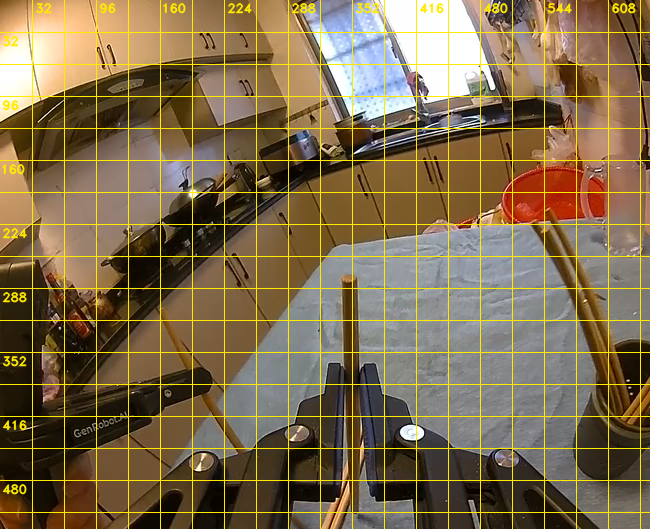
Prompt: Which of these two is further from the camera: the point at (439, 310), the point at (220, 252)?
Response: The point at (220, 252).

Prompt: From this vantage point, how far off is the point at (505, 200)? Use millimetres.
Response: About 752 millimeters.

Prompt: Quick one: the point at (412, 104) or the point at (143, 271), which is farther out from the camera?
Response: The point at (412, 104).

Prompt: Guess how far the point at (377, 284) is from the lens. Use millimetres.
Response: About 542 millimeters.

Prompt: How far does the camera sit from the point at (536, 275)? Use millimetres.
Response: About 383 millimeters.

